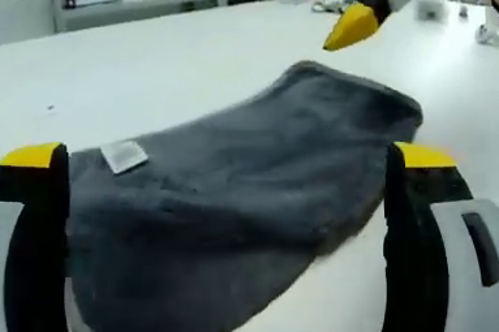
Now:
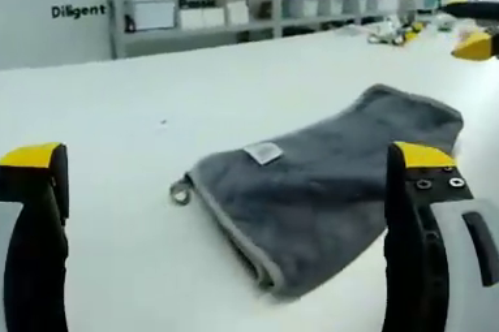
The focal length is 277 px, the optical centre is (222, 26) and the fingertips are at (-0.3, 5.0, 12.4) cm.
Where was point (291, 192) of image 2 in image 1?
[137, 219]
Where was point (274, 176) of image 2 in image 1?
[123, 192]
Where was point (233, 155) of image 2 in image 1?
[89, 156]
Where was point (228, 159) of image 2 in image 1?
[83, 161]
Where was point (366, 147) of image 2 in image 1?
[274, 151]
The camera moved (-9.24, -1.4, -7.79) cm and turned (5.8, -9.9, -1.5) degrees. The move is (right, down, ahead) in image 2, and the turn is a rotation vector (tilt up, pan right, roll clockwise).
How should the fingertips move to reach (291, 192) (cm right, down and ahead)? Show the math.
In image 1: (137, 219)
Lens distortion: too large to triangulate
Depth: about 20.6 cm
Right of the camera: about 6.1 cm
Down from the camera: about 14.5 cm
From the fingertips = (right, down, depth) - fingertips = (6.1, 14.5, 20.6) - (-0.3, 5.0, 12.4) = (6.4, 9.5, 8.2) cm
If I closed now, would that point be between the fingertips? no
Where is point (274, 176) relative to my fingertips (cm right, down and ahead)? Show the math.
In image 1: (123, 192)
Lens distortion: too large to triangulate
Depth: about 23.1 cm
Right of the camera: about 4.9 cm
Down from the camera: about 14.2 cm
From the fingertips = (right, down, depth) - fingertips = (4.9, 14.2, 23.1) - (-0.3, 5.0, 12.4) = (5.2, 9.2, 10.7) cm
If I closed now, would that point be between the fingertips? no
